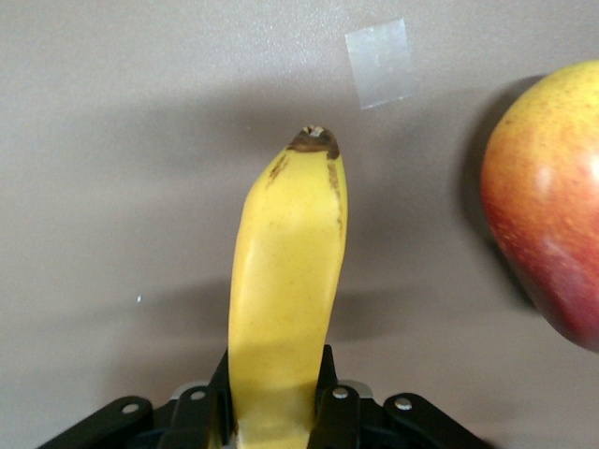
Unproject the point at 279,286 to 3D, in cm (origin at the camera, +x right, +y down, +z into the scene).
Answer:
(-0.7, 1.8, 11.3)

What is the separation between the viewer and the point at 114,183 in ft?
0.545

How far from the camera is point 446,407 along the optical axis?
22.0 cm

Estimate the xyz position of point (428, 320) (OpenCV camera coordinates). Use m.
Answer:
(0.068, 0.050, 0.196)

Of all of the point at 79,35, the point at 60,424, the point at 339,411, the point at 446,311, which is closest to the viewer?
the point at 339,411

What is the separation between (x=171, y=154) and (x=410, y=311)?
0.143 metres

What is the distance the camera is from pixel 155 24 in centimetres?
14.2

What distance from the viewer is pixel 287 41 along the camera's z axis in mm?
145

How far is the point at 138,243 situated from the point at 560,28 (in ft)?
0.674

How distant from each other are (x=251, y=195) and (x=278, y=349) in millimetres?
50

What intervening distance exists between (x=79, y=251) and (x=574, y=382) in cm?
28.5

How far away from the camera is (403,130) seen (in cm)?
15.8

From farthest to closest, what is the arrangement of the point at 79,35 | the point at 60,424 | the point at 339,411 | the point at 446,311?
the point at 60,424
the point at 446,311
the point at 79,35
the point at 339,411

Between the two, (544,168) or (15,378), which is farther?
(15,378)

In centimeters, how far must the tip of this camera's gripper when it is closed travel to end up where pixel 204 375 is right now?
6.8

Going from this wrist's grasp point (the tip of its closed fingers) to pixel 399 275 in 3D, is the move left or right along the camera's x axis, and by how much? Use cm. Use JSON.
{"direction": "right", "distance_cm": 6.0}

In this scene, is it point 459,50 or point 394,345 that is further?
point 394,345

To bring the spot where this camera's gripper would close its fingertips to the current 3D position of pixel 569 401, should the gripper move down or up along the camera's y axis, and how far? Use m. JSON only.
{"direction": "down", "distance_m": 0.043}

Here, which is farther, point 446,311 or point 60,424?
point 60,424

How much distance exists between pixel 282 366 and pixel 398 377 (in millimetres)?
120

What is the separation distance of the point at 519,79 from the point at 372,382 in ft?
0.563

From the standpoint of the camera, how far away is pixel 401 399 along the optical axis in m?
0.110

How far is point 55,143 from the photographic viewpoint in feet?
0.521

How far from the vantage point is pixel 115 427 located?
100 millimetres

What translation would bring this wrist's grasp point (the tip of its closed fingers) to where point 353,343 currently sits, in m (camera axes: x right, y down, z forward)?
(0.039, 0.002, 0.037)

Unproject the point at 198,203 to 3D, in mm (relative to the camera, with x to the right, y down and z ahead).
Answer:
(-48, -12, 170)

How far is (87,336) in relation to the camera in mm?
198
